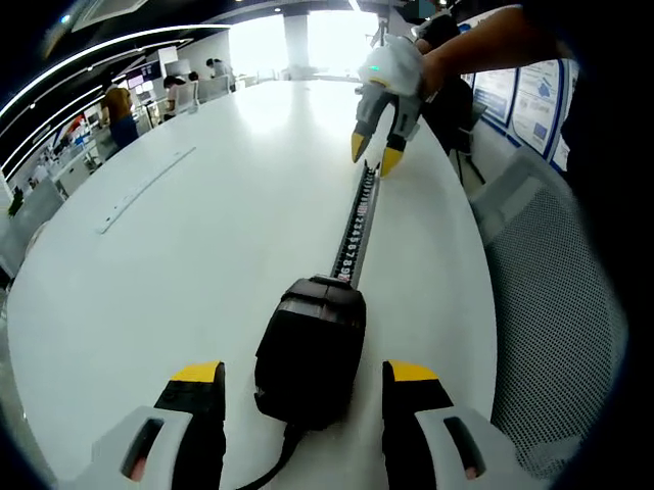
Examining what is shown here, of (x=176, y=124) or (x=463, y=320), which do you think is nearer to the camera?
(x=463, y=320)

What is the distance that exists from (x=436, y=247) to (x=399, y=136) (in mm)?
162

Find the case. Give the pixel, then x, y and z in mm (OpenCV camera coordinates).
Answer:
[309,350], at (-2, 36, 80)

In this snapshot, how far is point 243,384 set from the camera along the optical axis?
13.7 cm

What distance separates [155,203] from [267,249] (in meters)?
0.235

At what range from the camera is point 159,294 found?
180 millimetres

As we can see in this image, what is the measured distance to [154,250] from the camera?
0.710 feet

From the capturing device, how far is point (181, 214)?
0.256 meters

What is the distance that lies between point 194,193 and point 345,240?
0.241 meters

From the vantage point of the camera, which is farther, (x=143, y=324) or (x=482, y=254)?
(x=482, y=254)

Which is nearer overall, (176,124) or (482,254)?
(482,254)

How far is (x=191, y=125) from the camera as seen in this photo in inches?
22.53

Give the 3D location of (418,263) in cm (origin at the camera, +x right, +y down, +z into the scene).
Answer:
(10.7, 0.6, 20.7)

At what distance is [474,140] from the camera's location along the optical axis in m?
1.859

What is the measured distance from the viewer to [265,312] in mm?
175

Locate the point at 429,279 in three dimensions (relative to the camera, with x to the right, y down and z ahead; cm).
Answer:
(11.5, 2.1, 19.5)

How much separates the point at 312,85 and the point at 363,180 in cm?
132.2

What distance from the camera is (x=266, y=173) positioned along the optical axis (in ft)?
1.023
